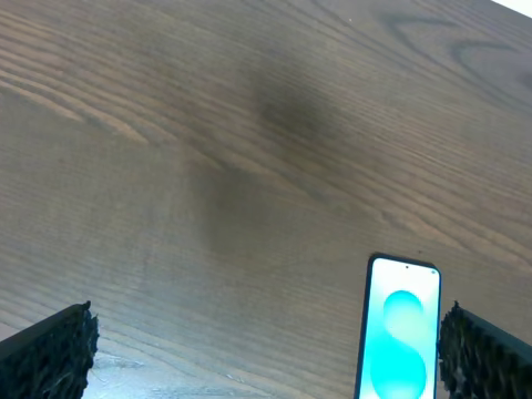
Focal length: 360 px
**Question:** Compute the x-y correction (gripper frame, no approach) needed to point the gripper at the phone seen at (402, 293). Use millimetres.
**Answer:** Right 126 mm / down 158 mm.

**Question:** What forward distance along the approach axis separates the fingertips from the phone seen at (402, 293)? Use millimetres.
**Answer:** 198 mm.

